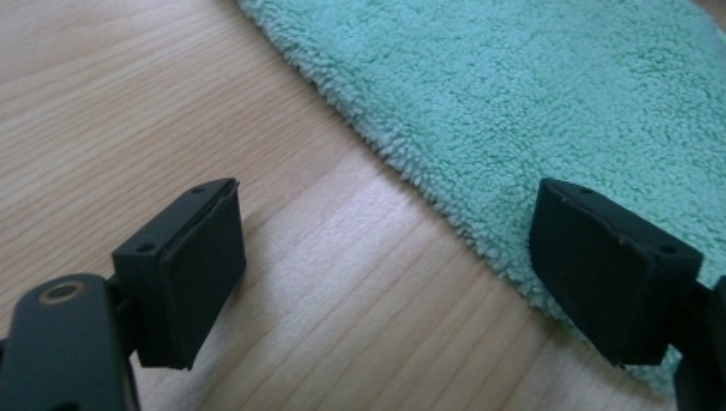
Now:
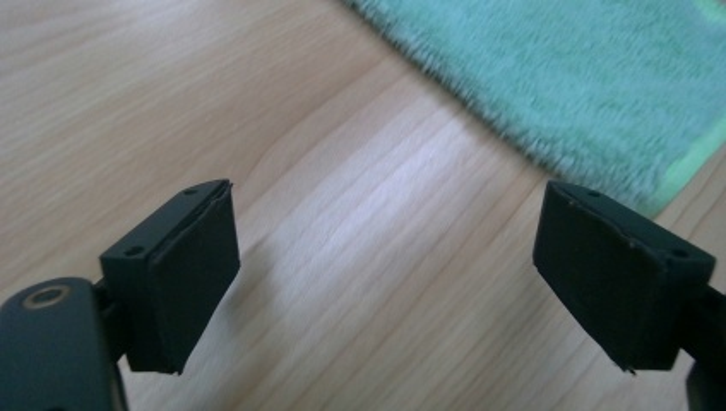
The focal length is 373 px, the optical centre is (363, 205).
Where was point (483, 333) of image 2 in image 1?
out of view
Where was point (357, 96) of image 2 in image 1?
[307, 213]
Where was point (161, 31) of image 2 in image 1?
[63, 123]
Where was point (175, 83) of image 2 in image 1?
[73, 198]
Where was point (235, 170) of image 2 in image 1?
hidden
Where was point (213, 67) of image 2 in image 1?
[123, 174]
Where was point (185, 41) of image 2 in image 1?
[92, 137]
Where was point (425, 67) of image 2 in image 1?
[398, 167]
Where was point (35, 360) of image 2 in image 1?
on the gripper
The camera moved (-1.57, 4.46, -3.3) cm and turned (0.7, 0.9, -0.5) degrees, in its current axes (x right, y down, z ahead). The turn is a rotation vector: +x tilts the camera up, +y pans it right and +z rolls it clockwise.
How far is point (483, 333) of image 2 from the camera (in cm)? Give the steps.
In image 1: out of view, so can't triangulate
Depth by eye ~ 10.9 cm
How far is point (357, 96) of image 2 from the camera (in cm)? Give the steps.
In image 1: (307, 213)
Lens distortion: small
Without the rotation = (307, 213) rotated by (-0.7, -0.9, 0.5) degrees = (301, 217)
Shift in y = 217 - 96 = 121 px
Pixels from centre = 217 - 205 = 12 px
Depth = (focal length * move down - pixels from centre * move ahead) / shift = (373 * 4.46 - 12 * (-3.3)) / 121 = (1663.58 - (-39.6)) / 121 = 1703.18 / 121 = 14.1 cm
